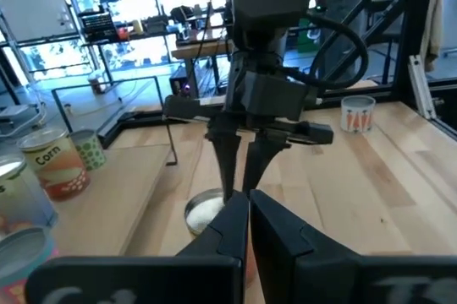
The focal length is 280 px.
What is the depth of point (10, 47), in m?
3.517
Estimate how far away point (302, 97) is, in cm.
23.6
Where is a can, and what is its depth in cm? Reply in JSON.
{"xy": [46, 146], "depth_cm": 36.8}
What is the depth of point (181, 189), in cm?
47.2
